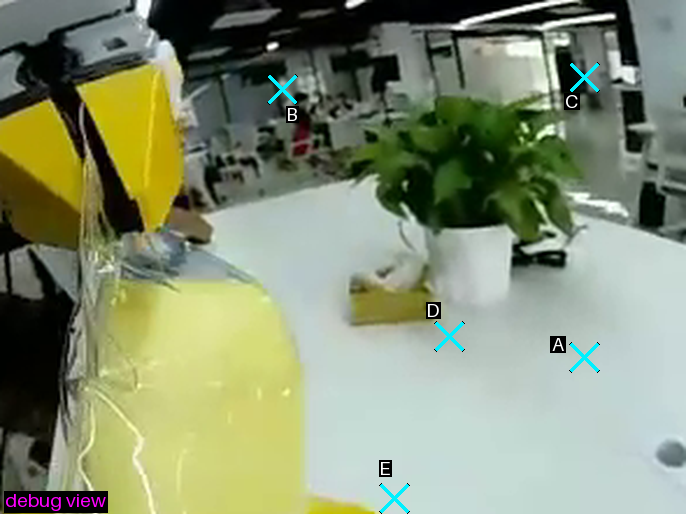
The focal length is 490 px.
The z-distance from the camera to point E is 16.3 inches.
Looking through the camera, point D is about 27.3 inches away.
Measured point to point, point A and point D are 8.0 inches apart.
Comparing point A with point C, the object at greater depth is point C.
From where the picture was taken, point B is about 222.3 inches away.
